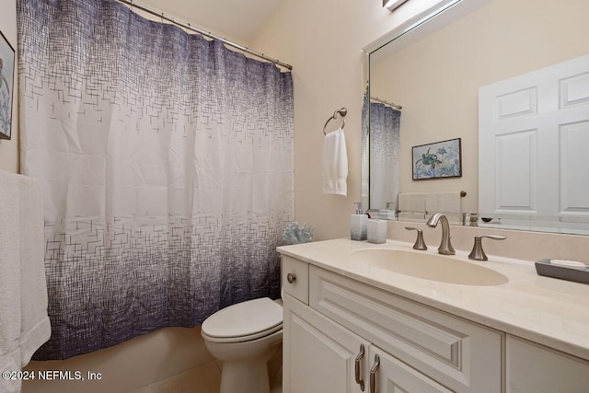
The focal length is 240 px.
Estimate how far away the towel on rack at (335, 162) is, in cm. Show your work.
Edge pixels: (339, 127), (339, 195)
Physical size ≈ 38.2 cm
Size in pixels = 195 − 127 = 68 px
Distance from the camera = focal length × physical size / size in pixels = 240 × 38.2 / 68 = 134.8 cm
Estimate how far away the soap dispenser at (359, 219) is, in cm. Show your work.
Edge pixels: (360, 202), (355, 240)
Physical size ≈ 18.8 cm
Size in pixels = √((360 − 355)² + (240 − 202)²) = 38 px
Distance from the camera = focal length × physical size / size in pixels = 240 × 18.8 / 38 = 118.7 cm
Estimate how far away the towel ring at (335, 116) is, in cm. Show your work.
Edge pixels: (346, 108), (324, 135)
Physical size ≈ 20.3 cm
Size in pixels = √((346 − 324)² + (135 − 108)²) = 35 px
Distance from the camera = focal length × physical size / size in pixels = 240 × 20.3 / 35 = 139.2 cm
